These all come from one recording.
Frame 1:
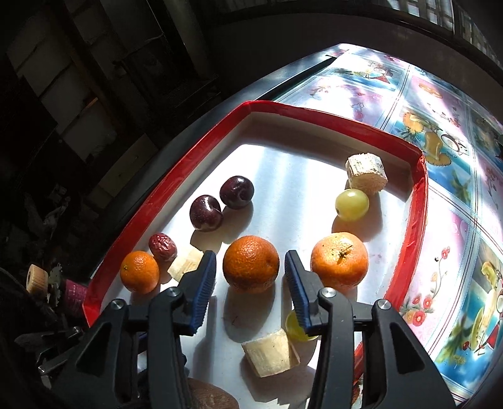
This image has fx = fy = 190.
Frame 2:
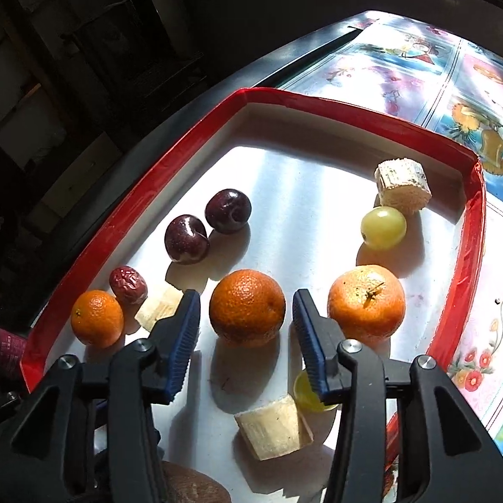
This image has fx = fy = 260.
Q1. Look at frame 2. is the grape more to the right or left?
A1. right

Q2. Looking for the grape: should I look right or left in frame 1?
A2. right

